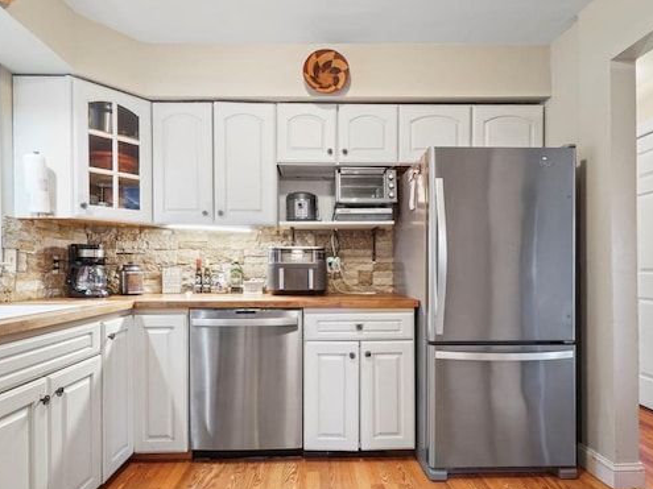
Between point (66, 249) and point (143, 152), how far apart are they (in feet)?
2.61

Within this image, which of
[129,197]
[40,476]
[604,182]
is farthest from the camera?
[129,197]

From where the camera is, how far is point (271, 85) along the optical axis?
2.63 m

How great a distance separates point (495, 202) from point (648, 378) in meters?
2.20

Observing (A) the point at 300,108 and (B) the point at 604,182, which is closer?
(B) the point at 604,182

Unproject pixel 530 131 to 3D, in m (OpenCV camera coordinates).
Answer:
(1.30, -0.72, 2.68)

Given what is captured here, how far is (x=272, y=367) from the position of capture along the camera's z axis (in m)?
2.29

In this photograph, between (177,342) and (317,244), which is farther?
(317,244)

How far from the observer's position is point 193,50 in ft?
8.67

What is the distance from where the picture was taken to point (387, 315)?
2314mm

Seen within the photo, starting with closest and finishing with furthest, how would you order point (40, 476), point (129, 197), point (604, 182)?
point (40, 476) < point (604, 182) < point (129, 197)

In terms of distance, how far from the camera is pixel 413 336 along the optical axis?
2.32 metres

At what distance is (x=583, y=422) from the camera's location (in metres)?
2.23

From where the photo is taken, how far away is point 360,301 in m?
2.32

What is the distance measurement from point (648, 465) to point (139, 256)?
132 inches

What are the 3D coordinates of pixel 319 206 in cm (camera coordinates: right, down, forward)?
(-5, -27, 300)

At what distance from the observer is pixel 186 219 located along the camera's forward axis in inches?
104

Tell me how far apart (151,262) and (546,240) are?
2.50m

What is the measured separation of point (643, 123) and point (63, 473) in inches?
167

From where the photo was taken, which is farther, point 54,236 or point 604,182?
point 54,236

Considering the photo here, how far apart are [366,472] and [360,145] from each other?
1904 millimetres

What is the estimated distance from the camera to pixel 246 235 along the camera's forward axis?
118 inches

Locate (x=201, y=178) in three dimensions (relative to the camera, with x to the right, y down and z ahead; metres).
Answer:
(-0.79, -0.41, 2.66)
